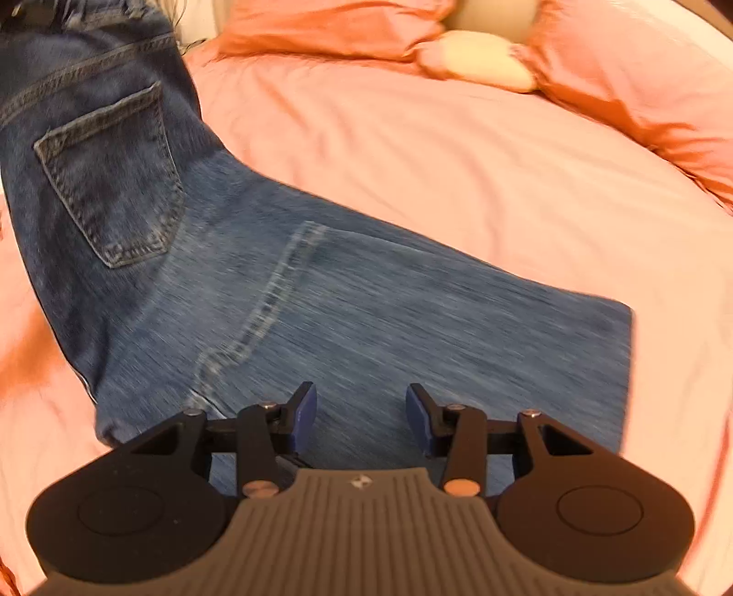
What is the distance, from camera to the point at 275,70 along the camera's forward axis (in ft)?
1.96

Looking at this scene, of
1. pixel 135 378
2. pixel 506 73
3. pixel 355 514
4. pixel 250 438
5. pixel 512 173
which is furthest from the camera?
pixel 506 73

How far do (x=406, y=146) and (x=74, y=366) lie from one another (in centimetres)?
43.9

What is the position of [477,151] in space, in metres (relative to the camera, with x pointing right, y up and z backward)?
(0.145, 0.204, -0.387)

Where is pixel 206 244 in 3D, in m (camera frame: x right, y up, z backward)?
(-0.151, 0.063, -0.298)

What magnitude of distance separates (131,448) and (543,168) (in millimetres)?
473

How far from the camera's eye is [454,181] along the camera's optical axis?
0.36m

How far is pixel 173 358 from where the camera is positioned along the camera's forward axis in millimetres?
239

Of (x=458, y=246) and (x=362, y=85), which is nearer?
(x=458, y=246)

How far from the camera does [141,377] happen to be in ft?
0.75

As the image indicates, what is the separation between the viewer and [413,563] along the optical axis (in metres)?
0.04

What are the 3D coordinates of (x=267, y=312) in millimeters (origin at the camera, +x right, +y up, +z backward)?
(-75, -2, -257)

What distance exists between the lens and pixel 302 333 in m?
0.25

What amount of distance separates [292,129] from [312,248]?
0.876 ft

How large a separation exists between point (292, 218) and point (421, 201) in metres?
0.14

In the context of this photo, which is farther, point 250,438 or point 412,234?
point 412,234

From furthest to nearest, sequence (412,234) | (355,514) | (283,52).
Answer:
(283,52)
(412,234)
(355,514)

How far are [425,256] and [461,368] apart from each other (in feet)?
0.34

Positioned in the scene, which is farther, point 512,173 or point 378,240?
point 512,173

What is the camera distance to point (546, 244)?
11.98 inches

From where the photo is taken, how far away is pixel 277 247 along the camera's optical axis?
290 millimetres

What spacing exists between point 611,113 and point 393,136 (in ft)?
1.51

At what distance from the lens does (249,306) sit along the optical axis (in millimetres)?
260
